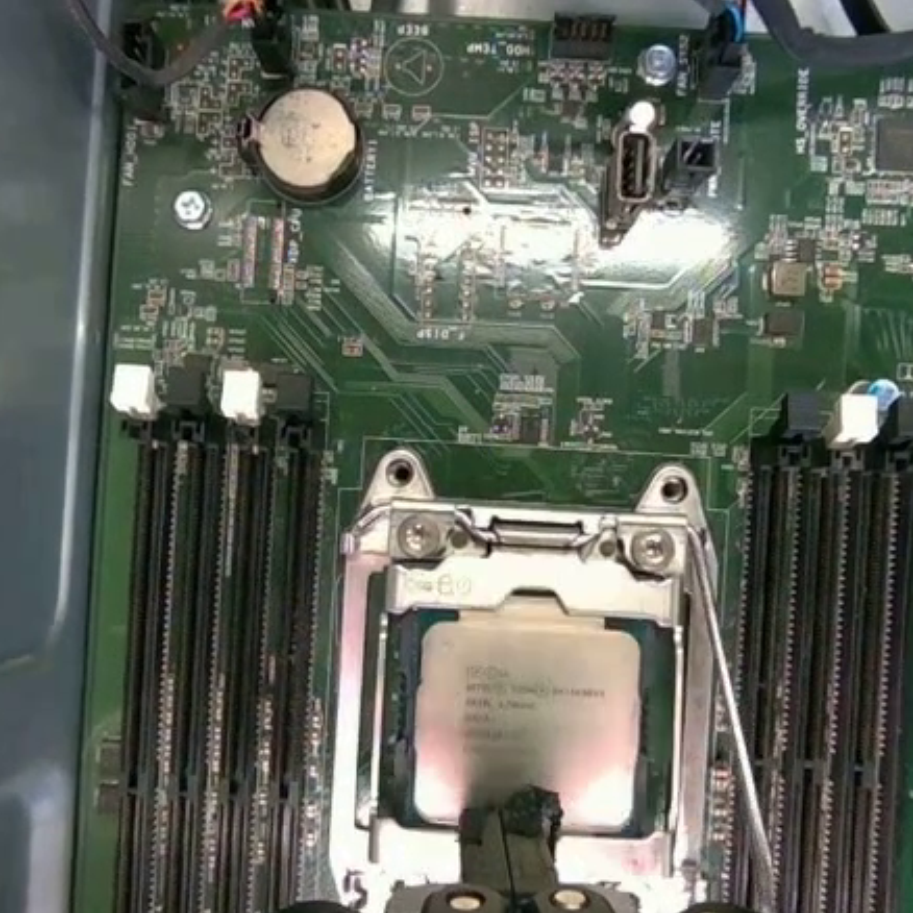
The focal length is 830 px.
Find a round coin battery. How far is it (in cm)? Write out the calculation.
Location: (305, 140)
Edge pixels: (266, 103), (349, 185)
Span in the image = √((349 - 266)² + (185 - 103)²) = 117 px
Real span ≈ 2.3 cm
Distance = focal length × real span / span in the image = 830 × 2.3 / 117 = 16.3 cm
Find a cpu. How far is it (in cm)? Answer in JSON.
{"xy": [530, 691], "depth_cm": 16.2}
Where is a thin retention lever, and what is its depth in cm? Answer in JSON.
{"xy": [728, 699], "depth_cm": 16.8}
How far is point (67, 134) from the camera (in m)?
0.157
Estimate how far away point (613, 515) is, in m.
0.166
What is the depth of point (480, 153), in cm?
17.2
